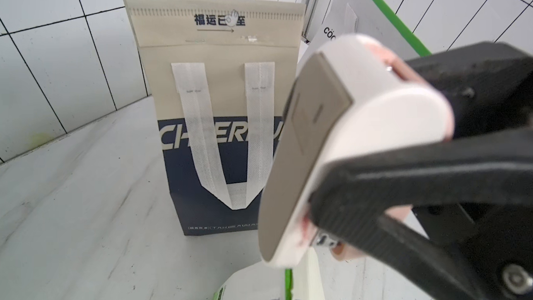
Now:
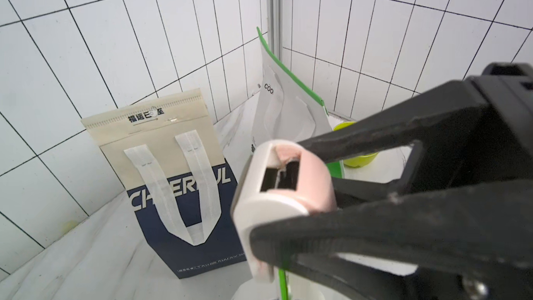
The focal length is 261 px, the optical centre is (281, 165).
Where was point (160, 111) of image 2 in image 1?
[241, 21]
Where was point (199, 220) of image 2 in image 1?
[242, 179]
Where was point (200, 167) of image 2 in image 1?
[261, 113]
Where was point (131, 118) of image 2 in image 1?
[198, 18]
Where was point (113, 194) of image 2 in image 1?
[101, 112]
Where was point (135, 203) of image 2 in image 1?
[166, 139]
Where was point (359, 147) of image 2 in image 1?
moved
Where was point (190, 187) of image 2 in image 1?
[239, 135]
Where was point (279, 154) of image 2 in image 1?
moved
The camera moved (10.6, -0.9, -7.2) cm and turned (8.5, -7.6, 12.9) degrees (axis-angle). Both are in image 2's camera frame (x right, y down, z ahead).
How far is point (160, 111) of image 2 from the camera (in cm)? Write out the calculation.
Same point in image 1: (241, 21)
Lens distortion: small, but non-square pixels can throw off triangulation
Depth ~ 27.5 cm
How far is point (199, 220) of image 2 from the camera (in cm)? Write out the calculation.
Same point in image 1: (242, 179)
Lens distortion: small
With the camera's turn undone = (242, 179) rotated by (-8.5, 7.6, -12.9) degrees = (285, 222)
Disparity in x = 285 - 199 = 86 px
Pixels from centre = 285 - 281 = 4 px
Depth = (focal length * move right - pixels from centre * move ahead) / disparity = (261 * 10.6 - 4 * (-7.2)) / 86 = (2766.6 - (-28.8)) / 86 = 2795.4 / 86 = 32.5 cm
